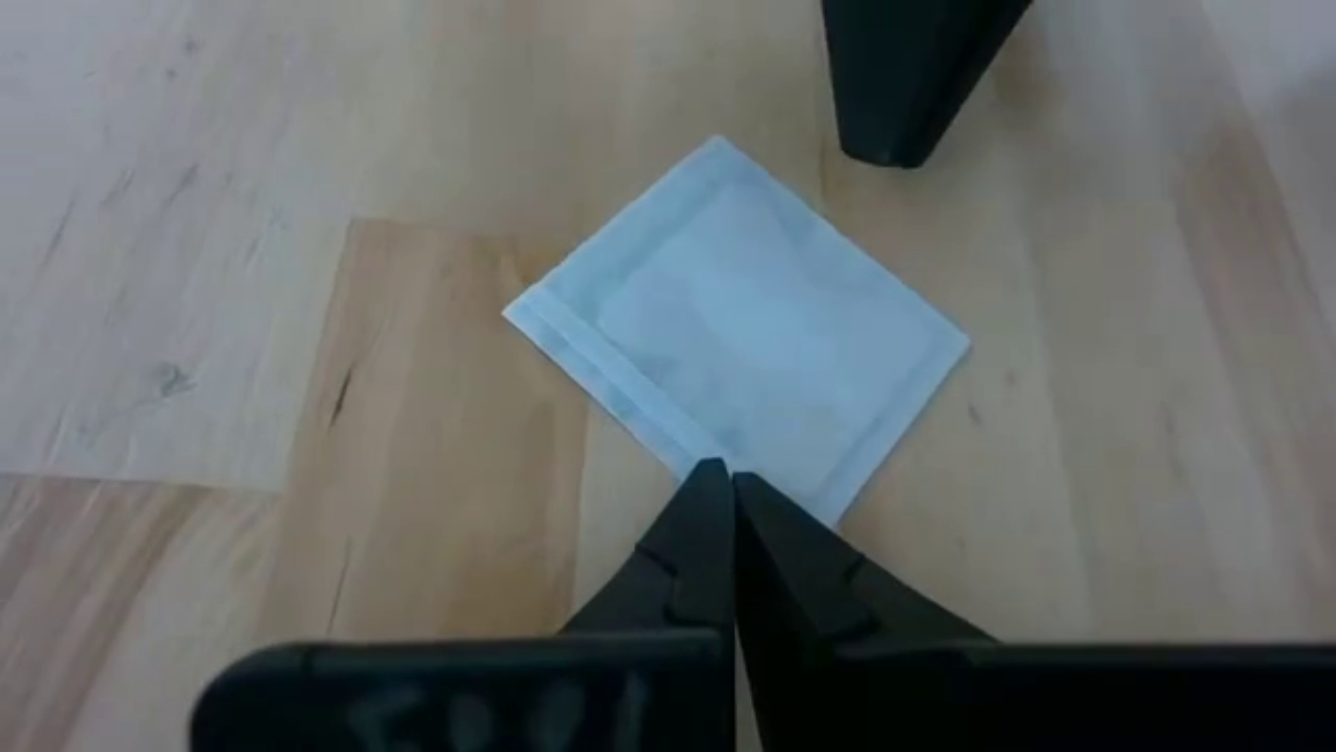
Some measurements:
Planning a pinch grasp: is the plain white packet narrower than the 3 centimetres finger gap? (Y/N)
N.
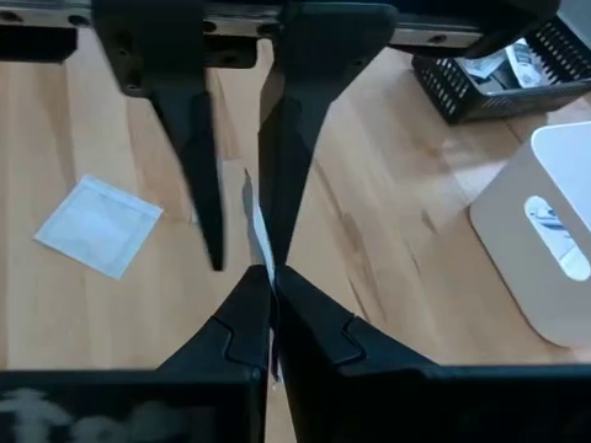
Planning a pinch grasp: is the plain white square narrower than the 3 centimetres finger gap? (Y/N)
N.
